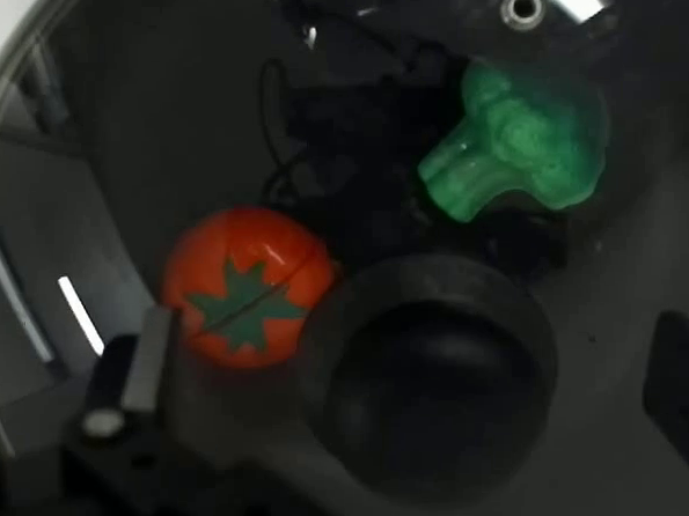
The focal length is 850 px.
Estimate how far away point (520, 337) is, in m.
0.173
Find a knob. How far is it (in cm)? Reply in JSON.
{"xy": [432, 400], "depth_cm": 17.2}
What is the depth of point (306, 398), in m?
0.187
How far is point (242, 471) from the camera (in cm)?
9.9
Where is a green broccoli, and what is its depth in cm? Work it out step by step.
Location: (519, 146)
Edges: (445, 137), (604, 158)
Size in the image = √((604 − 445)² + (158 − 137)²) = 160 px
Real size ≈ 5.0 cm
Depth = focal length × real size ÷ size in the image = 850 × 5.0 ÷ 160 = 26.6 cm
